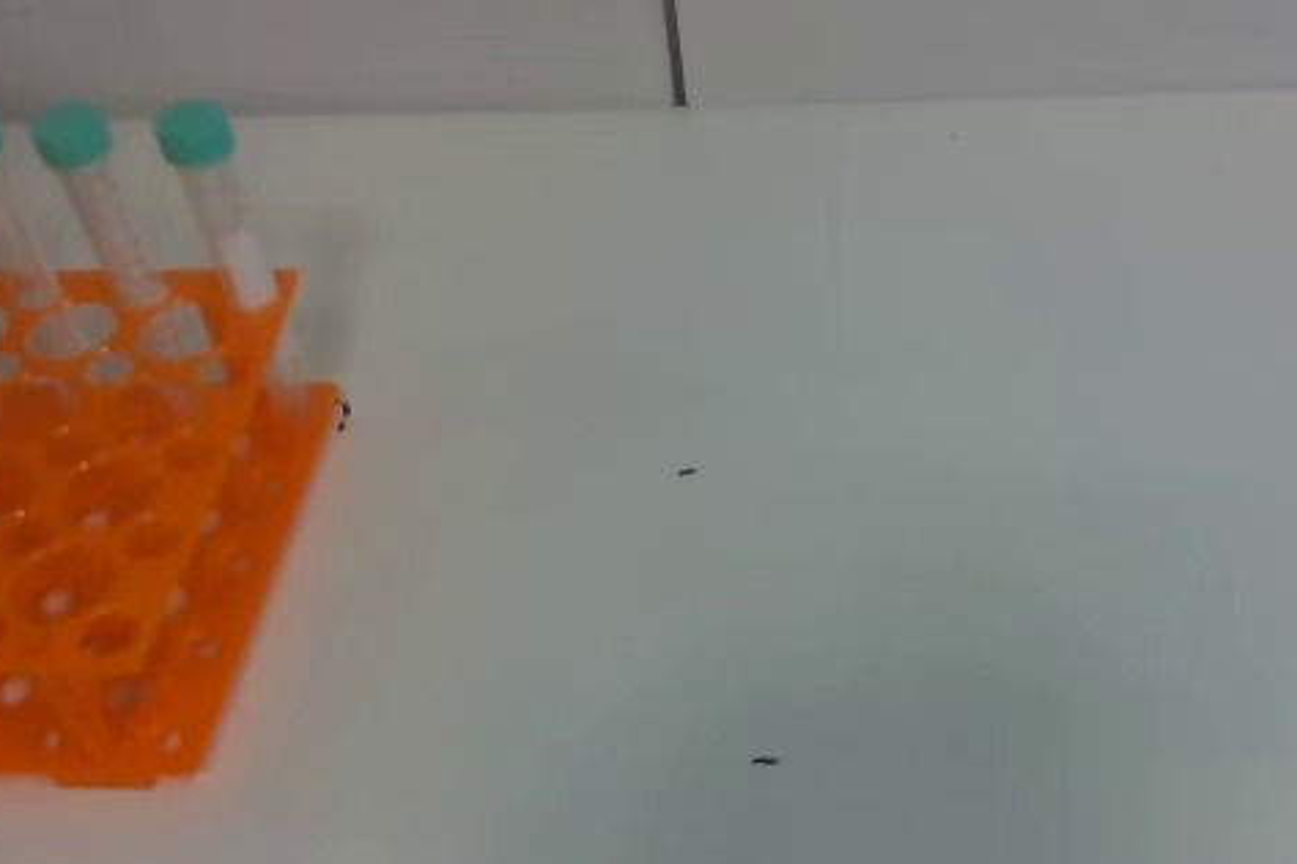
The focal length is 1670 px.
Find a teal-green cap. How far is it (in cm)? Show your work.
Location: (193, 130)
Endpoints: (160, 139), (227, 128)
Size in pixels = √((227 − 160)² + (139 − 128)²) = 68 px
Actual size ≈ 2.0 cm
Distance from the camera = focal length × actual size ÷ size in pixels = 1670 × 2.0 ÷ 68 = 49.1 cm
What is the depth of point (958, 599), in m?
0.510
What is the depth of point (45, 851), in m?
0.459
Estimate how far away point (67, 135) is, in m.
0.505
